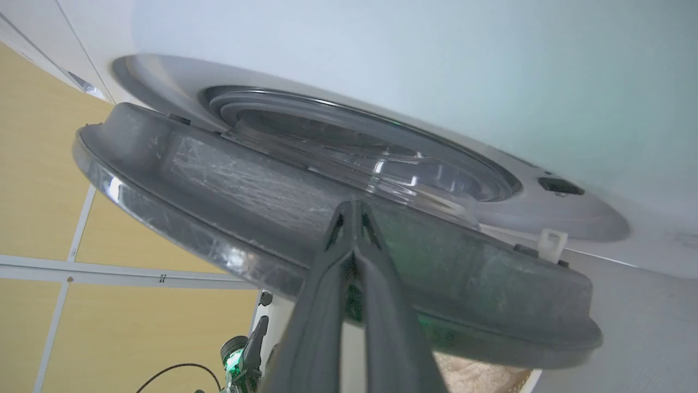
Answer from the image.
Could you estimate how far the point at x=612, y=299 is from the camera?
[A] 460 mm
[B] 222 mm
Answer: [A]
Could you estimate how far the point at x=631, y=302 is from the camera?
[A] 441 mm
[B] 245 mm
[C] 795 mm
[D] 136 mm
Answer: [A]
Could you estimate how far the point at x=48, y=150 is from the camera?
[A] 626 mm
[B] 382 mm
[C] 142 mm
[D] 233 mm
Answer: [A]
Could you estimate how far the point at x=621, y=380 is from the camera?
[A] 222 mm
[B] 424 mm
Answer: [B]
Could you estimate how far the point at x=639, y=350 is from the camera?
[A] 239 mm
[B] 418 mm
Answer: [B]
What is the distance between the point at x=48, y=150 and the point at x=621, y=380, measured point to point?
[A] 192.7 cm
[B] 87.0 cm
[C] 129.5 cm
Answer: [C]
